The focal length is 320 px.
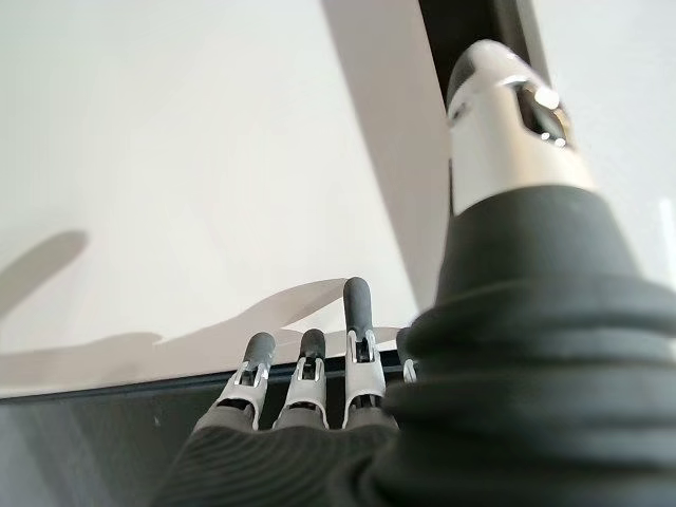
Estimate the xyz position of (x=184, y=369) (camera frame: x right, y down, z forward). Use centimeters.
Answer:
(-10.0, 7.3, 21.3)

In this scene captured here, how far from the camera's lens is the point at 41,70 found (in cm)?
18.3

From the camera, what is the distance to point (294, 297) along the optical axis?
180 millimetres

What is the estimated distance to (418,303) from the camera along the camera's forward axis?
16.4 centimetres

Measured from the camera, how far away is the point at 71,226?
0.205 meters

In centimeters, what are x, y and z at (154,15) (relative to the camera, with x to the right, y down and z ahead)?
(-9.0, -12.0, 16.0)

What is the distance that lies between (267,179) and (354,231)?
5.2 centimetres

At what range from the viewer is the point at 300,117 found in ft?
0.508

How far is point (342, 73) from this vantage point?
14.6cm

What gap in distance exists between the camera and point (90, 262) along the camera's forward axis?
0.208 metres

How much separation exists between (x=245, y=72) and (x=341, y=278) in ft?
0.365

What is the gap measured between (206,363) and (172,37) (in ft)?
0.602

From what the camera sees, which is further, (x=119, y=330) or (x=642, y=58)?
(x=119, y=330)

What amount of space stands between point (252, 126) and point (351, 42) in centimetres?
5.9

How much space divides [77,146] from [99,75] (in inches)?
1.70

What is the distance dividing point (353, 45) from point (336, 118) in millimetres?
30

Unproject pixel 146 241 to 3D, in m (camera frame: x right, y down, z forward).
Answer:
(-0.113, -0.010, 0.194)

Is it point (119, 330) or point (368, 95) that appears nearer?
point (368, 95)

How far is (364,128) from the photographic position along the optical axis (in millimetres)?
149

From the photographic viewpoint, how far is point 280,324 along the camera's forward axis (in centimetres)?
18.7
